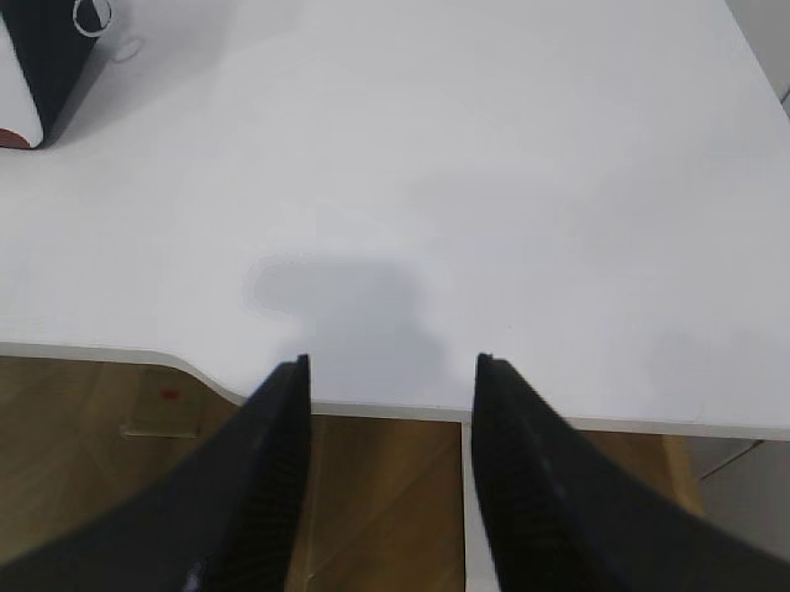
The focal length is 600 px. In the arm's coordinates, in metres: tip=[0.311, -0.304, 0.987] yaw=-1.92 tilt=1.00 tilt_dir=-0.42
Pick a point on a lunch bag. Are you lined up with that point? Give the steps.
Lunch bag: at (43, 56)
Going straight down, the gripper lands at: (340, 551)
Gap right in the picture ≈ -0.194 m
Gap up in the picture ≈ 0.283 m
Picture right, in the arm's axes = (cos(yaw), sin(yaw)) = (cos(-1.92), sin(-1.92)) = (-0.342, -0.940)
Picture up, in the arm's axes = (-sin(yaw), cos(yaw)) = (0.940, -0.342)
Move = gap right × picture right + gap up × picture up = -0.194 × (-0.342, -0.940) + 0.283 × (0.940, -0.342) = (0.332, 0.086) m
New position = tip + move = (0.311, -0.304) + (0.332, 0.086) = (0.643, -0.218) m
Distance to move = √(0.332² + 0.086²) = 0.343 m
Lined up (within 0.02 m)? 0.343 ≥ 0.02, so no
